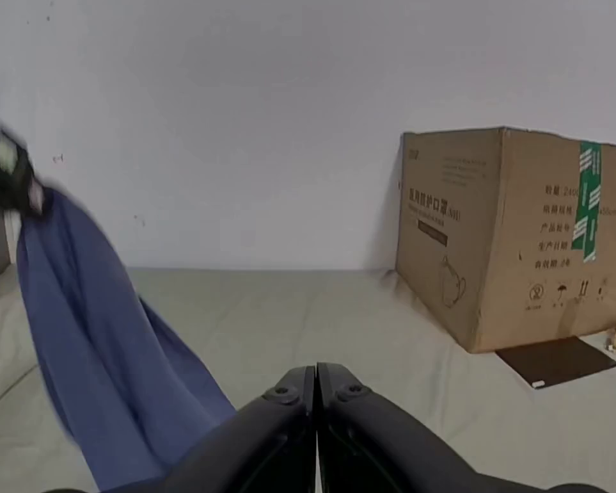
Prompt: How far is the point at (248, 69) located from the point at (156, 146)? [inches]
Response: 16.0 in

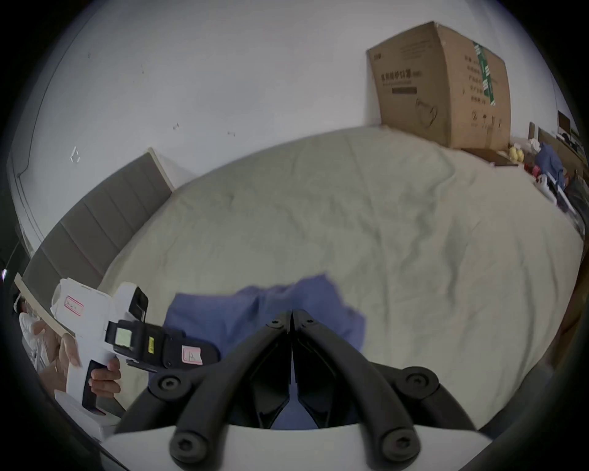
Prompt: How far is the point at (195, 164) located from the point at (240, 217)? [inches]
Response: 36.8 in

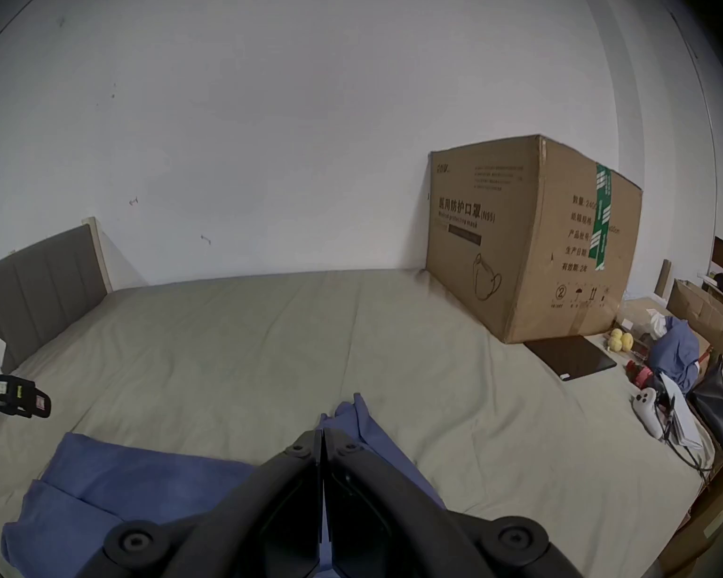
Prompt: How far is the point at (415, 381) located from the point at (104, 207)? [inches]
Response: 57.5 in

